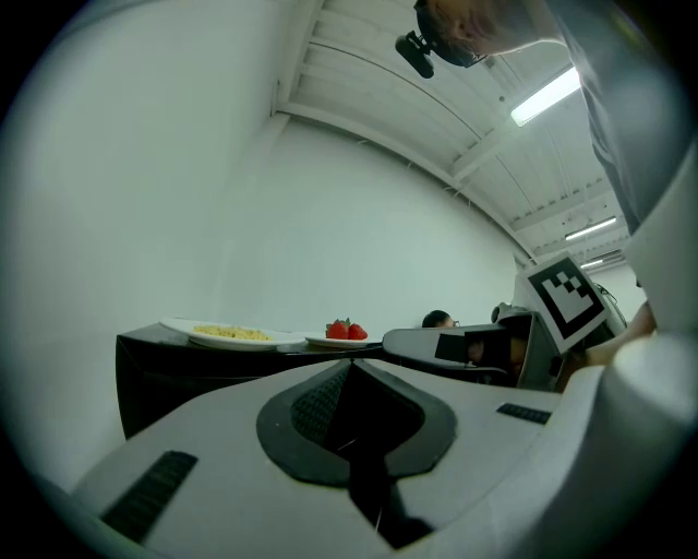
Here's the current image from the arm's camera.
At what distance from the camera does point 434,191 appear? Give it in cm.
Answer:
161.1 cm
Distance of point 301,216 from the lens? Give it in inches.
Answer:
39.0 in
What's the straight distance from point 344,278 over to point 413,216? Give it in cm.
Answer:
90.5 cm
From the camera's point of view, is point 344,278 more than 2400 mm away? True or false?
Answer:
false
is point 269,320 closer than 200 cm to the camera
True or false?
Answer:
true
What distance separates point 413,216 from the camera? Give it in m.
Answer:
1.389 m
